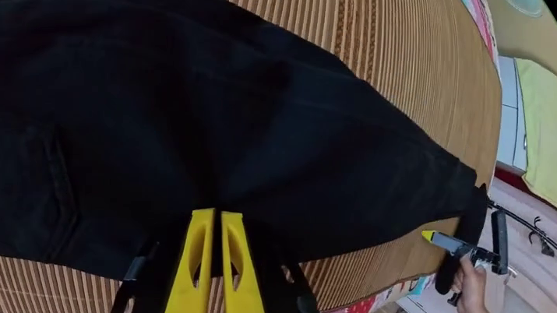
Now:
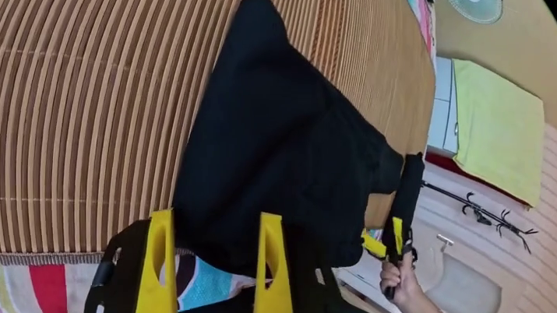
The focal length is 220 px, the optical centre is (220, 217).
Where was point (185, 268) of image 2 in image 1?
out of view
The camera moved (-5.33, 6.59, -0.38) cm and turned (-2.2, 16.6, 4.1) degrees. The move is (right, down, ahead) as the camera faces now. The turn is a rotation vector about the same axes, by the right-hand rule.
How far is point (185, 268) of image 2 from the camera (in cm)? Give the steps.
Match in image 1: out of view, so can't triangulate
Depth by eye ≈ 19.9 cm
